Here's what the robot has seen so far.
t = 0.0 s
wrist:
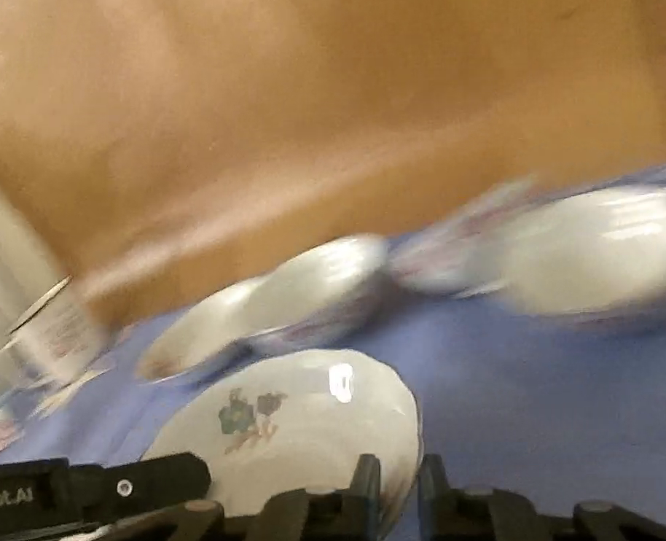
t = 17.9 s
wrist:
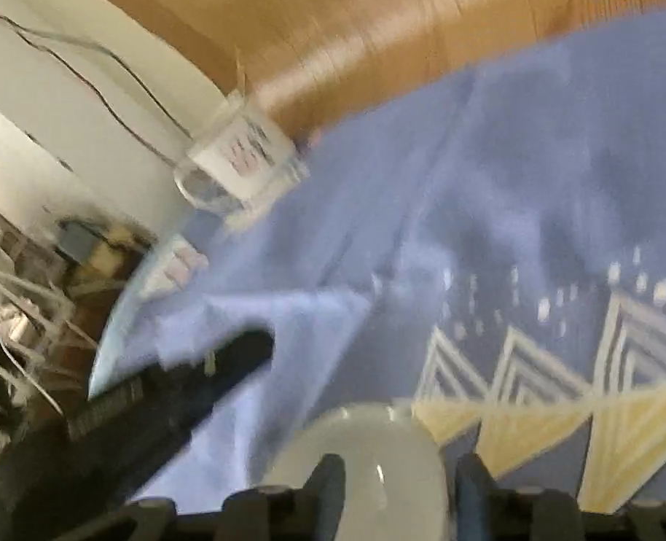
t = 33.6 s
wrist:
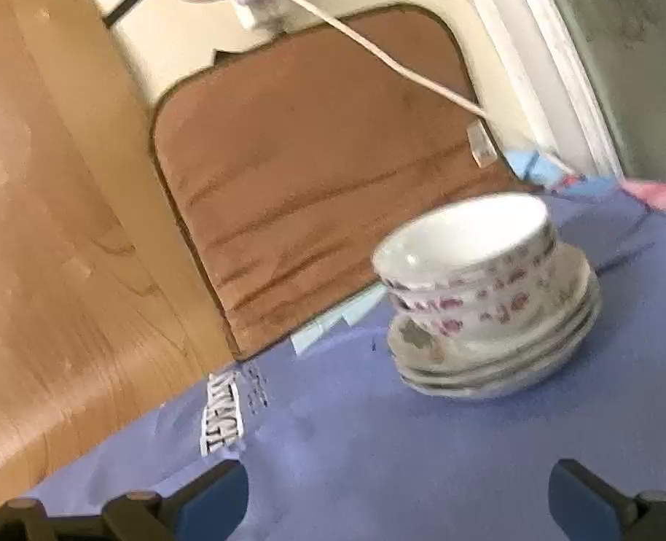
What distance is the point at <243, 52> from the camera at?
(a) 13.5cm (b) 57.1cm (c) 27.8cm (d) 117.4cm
b
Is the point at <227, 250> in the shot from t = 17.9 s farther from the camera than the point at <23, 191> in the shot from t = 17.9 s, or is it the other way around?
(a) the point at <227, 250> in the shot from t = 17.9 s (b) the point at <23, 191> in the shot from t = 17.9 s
b
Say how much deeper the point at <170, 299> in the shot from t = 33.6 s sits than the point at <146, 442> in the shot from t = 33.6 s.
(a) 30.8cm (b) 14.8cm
b
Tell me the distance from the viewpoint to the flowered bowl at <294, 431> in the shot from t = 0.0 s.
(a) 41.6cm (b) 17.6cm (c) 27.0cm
b
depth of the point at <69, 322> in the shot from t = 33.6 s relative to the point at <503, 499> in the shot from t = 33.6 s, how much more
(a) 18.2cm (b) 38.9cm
b
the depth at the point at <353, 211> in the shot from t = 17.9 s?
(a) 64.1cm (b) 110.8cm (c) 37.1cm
c
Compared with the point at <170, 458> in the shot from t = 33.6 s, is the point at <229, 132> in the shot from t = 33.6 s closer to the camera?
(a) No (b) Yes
a
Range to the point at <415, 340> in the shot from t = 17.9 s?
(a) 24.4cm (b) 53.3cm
a
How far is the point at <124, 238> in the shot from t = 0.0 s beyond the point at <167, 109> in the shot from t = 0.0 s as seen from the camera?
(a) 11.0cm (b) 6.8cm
a
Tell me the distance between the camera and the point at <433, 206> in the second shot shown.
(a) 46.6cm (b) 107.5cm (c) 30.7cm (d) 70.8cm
c
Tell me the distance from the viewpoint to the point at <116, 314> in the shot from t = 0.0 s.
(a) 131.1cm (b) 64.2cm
b
